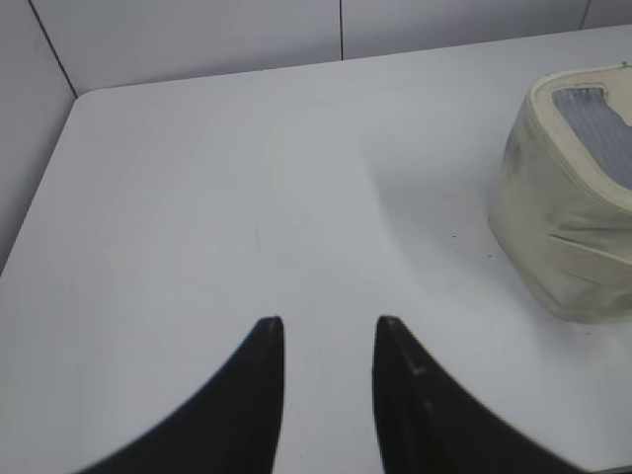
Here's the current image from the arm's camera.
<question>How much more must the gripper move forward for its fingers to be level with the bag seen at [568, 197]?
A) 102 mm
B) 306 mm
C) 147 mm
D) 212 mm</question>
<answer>D) 212 mm</answer>
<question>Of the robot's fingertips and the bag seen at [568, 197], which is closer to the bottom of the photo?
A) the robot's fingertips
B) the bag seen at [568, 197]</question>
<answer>A) the robot's fingertips</answer>
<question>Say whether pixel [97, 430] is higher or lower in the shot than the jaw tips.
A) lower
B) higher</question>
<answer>A) lower</answer>
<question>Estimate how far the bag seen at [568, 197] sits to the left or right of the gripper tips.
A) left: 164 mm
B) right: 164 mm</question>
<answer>B) right: 164 mm</answer>
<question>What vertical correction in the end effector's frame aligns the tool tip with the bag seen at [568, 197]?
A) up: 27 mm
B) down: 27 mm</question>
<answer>B) down: 27 mm</answer>
